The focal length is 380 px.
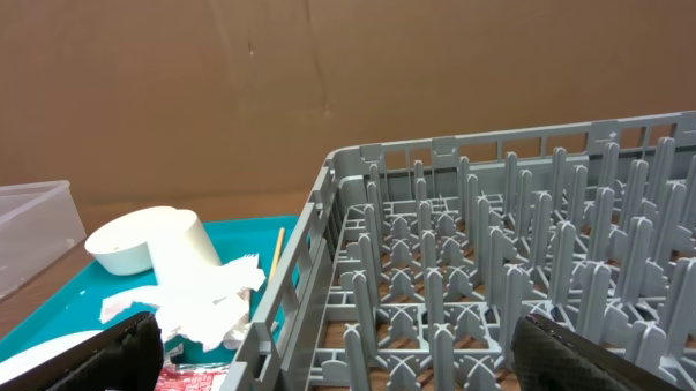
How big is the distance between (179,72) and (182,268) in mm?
356

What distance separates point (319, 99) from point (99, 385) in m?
0.553

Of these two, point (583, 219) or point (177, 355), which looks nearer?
point (177, 355)

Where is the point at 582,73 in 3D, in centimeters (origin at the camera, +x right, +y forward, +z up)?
(32.5, 52.5, 17.0)

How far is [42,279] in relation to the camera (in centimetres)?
50.4

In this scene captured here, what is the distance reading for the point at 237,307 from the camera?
0.356m

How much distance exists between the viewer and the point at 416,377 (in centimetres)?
27.1

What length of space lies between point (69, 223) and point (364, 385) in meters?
0.558

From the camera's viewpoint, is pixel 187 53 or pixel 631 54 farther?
pixel 187 53

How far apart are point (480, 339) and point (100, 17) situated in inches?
27.37

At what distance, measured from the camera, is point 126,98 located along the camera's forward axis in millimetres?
635

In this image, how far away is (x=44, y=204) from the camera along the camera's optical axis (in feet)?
1.702

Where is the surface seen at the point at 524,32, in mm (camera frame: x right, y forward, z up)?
(240, 512, 221)

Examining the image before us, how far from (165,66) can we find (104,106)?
154mm

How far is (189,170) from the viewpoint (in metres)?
0.682

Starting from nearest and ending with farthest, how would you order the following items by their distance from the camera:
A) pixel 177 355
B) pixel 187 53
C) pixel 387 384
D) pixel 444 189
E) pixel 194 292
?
1. pixel 387 384
2. pixel 177 355
3. pixel 194 292
4. pixel 444 189
5. pixel 187 53

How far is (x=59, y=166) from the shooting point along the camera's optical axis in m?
0.724

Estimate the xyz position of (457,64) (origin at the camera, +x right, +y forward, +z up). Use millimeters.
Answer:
(157, 541, 189)

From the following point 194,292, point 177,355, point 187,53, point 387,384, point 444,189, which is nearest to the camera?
point 387,384

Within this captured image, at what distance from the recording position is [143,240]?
17.90 inches

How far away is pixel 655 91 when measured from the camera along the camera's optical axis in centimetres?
52.4

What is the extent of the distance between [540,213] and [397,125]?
290 millimetres

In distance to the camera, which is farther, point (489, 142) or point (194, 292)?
point (489, 142)
